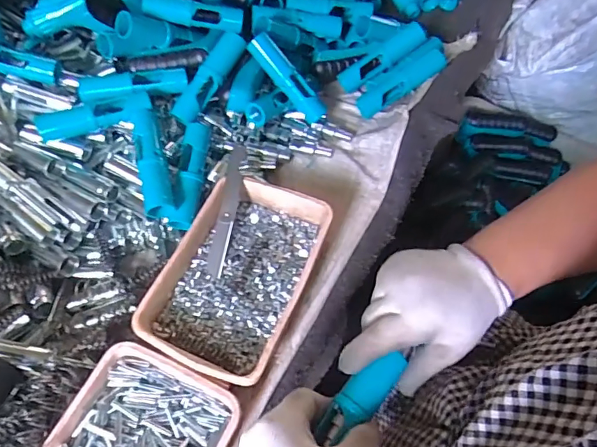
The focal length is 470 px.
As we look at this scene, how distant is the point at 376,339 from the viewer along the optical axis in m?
0.341

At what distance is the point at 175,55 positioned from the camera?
1.862ft

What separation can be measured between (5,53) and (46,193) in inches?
6.96

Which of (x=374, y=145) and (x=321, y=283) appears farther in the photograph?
(x=374, y=145)

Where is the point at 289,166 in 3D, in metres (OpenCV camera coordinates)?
(-0.011, -0.070, 0.578)

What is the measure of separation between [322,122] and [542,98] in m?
0.500

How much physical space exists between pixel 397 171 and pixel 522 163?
43.7 cm

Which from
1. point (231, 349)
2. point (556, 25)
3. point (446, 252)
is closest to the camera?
point (446, 252)

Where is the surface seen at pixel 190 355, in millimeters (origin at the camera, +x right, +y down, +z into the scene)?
(-99, 122, 436)

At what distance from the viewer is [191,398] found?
427 millimetres

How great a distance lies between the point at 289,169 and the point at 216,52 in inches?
6.30

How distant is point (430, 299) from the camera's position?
0.339 meters

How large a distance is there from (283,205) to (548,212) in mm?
260

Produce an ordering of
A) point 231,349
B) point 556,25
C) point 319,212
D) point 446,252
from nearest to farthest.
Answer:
point 446,252, point 231,349, point 319,212, point 556,25

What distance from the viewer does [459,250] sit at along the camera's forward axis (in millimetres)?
388

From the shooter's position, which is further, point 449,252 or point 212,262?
point 212,262

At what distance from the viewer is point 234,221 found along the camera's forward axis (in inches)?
20.89

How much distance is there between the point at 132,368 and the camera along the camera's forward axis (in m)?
0.435

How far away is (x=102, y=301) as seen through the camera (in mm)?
485

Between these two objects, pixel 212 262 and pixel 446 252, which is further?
pixel 212 262

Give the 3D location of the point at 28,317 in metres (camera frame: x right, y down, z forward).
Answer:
(-0.259, 0.090, 0.454)

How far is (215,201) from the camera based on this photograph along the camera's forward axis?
20.54 inches

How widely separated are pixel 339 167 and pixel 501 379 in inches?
12.53
